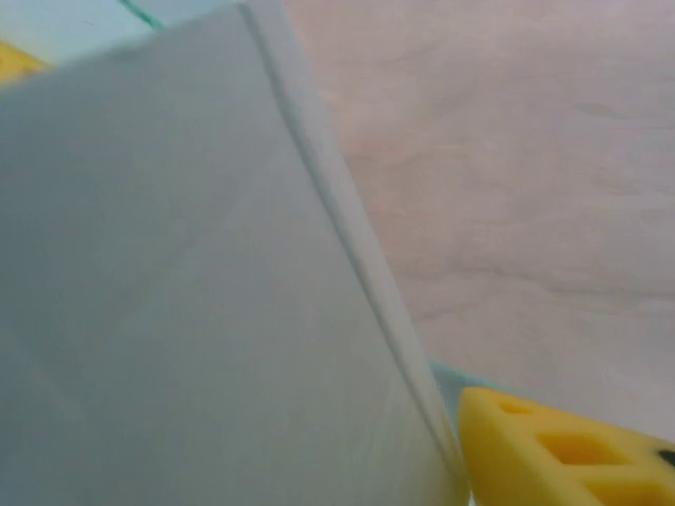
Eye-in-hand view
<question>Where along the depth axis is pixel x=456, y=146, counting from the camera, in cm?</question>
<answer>36 centimeters.</answer>
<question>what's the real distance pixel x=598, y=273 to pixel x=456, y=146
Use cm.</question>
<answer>The distance is about 15 centimeters.</answer>
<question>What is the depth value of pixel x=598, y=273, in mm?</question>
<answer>Looks like 273 millimeters.</answer>
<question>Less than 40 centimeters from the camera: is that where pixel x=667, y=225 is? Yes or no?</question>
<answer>yes</answer>
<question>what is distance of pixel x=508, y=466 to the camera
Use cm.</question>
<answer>Estimated at 7 centimeters.</answer>
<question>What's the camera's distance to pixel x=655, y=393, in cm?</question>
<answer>Roughly 24 centimeters from the viewpoint.</answer>
